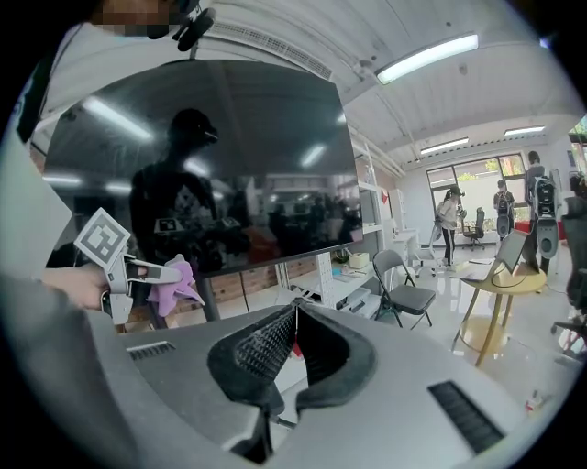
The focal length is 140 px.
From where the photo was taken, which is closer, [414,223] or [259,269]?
[259,269]

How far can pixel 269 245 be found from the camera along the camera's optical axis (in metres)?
0.342

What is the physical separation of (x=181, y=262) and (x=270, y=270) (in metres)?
1.131

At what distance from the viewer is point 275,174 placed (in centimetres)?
33.8

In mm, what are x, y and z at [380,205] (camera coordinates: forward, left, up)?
(1467, -977, 360)

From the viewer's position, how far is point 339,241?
43.1 cm

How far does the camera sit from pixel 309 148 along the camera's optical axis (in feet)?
1.226

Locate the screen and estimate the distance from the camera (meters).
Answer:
(221,157), 0.280 meters

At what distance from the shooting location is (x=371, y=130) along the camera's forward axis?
2.243 m

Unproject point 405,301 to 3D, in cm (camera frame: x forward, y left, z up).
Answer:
(90.2, -89.7, -54.4)

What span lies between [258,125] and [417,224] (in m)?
5.596

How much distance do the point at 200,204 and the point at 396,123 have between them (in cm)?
355.1

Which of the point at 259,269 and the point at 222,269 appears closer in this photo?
the point at 222,269

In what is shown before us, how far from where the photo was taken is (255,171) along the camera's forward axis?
31.7 cm

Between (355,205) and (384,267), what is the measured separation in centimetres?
99.2

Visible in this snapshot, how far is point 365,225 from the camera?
1324 mm

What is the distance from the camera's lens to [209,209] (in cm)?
28.1

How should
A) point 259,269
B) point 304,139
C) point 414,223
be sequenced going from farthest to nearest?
point 414,223
point 259,269
point 304,139

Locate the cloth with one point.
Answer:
(166,298)
